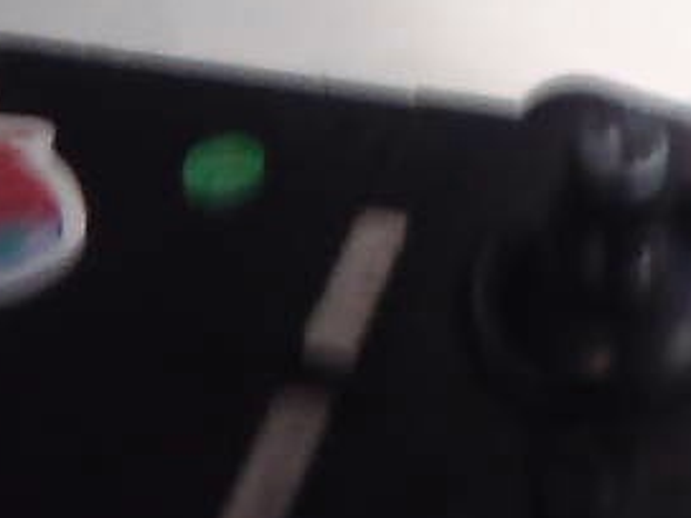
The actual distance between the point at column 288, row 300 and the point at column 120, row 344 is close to 0.02 m.
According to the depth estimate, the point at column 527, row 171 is 0.12 m from the camera.
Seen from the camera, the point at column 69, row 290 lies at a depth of 0.14 m.
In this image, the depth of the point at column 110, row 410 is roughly 0.13 m.
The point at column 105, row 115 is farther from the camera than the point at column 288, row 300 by 0.03 m.
